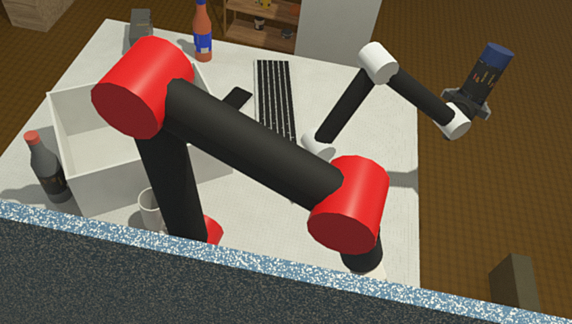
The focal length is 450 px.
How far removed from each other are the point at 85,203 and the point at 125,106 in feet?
2.002

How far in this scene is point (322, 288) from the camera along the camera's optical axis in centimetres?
46.8

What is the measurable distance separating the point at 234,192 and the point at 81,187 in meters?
0.385

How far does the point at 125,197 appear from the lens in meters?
1.135

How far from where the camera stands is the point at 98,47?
1542 millimetres

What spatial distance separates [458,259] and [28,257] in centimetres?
210.1

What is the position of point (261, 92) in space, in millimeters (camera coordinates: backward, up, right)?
(-1461, 226, -81)

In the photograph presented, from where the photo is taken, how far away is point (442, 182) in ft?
8.347

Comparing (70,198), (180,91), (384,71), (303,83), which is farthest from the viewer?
(303,83)

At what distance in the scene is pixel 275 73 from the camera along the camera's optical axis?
1526mm

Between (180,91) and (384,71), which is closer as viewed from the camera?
(180,91)

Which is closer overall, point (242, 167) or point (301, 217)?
point (242, 167)

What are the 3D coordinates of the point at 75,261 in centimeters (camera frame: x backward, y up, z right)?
(-53.0, -11.8, -25.0)

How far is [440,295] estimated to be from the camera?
469 mm

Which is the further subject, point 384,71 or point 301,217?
point 301,217

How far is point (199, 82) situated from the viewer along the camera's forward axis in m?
1.293

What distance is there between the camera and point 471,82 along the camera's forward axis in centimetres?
125.4

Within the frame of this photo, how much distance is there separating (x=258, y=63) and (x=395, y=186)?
2.103 feet

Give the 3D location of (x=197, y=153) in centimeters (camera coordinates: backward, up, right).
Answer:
(-113.1, 2.1, -22.5)

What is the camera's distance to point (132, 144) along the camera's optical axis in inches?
50.77

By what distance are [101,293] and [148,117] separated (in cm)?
24.5

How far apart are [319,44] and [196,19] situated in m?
0.799

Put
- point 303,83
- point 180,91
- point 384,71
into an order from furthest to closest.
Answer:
point 303,83 > point 384,71 > point 180,91
